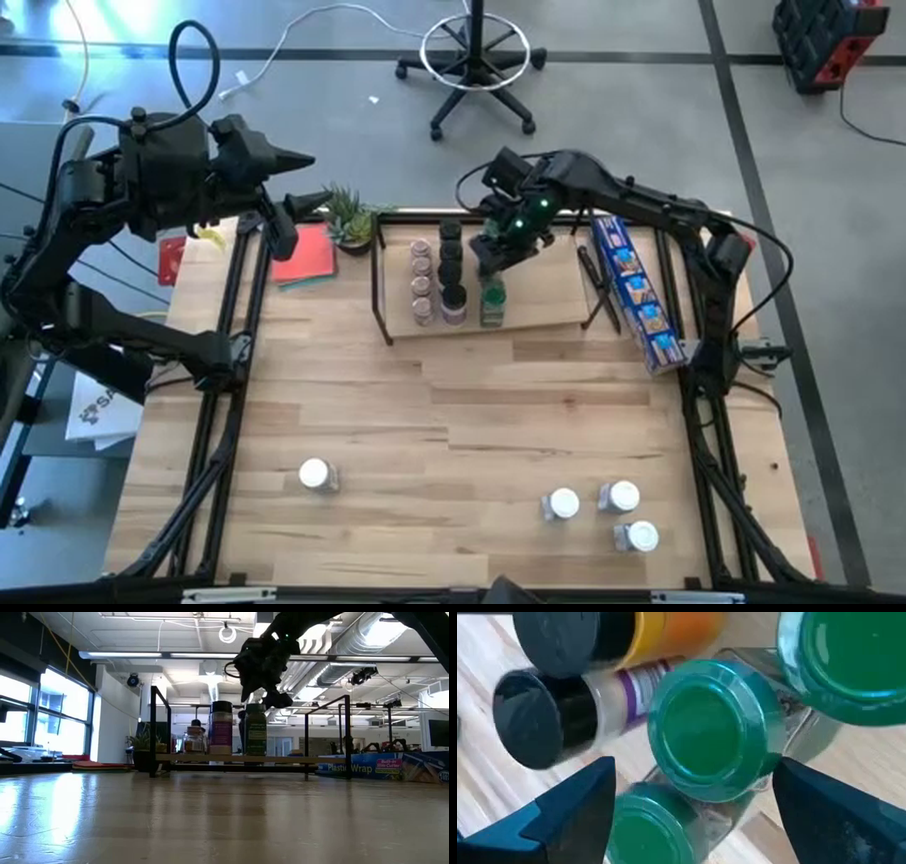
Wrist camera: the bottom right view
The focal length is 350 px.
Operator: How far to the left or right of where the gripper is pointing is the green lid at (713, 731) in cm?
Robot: 0.4cm right
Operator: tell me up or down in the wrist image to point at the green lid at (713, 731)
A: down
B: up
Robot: B
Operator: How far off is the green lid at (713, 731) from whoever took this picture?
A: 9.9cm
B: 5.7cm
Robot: A
